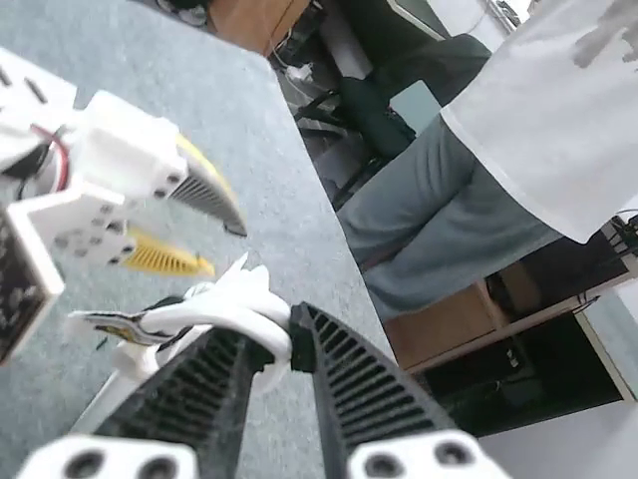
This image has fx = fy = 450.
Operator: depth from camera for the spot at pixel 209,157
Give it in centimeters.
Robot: Roughly 60.3 centimeters from the viewpoint.
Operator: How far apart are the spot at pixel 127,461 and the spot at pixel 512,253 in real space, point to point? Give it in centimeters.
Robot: Approximately 99.0 centimeters.
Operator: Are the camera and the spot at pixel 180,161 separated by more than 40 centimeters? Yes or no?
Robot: no
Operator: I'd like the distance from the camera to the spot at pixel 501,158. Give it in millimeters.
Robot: Approximately 845 millimeters.
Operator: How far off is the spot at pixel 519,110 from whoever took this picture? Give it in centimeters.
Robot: 81.6 centimeters or so.
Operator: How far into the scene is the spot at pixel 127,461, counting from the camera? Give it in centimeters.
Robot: The camera is 7.0 centimeters from the spot at pixel 127,461.
